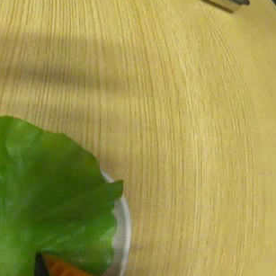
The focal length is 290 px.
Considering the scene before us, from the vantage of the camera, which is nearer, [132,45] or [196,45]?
[132,45]

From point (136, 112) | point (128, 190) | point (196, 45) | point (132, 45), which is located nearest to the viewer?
point (128, 190)

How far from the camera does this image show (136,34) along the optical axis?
251 mm

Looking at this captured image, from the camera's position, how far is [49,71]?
20.1 centimetres

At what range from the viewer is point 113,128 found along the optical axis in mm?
206

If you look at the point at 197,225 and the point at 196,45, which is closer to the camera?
the point at 197,225

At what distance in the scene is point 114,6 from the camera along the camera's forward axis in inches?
10.14

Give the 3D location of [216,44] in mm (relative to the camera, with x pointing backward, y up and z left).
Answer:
(-293, 106, -94)

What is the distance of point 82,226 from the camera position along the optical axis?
0.146 metres

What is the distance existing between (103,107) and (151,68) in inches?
2.49

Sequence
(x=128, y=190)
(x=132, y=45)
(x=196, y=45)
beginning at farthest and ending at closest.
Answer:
(x=196, y=45) → (x=132, y=45) → (x=128, y=190)

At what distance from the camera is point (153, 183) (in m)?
0.205

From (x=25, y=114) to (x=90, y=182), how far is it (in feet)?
0.232

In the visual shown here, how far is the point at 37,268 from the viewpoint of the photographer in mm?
123

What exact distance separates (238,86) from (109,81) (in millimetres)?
141

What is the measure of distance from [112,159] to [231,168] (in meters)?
0.109

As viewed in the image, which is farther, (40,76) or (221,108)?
(221,108)

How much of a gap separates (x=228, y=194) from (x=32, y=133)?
16.7 centimetres

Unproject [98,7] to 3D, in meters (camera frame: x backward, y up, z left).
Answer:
(-0.248, 0.135, 0.025)

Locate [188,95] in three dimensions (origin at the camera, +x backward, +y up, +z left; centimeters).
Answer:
(-24.6, 3.9, -4.5)

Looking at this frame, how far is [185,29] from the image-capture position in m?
0.282

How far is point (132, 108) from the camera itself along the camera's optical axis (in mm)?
219

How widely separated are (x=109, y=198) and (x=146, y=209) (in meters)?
0.048
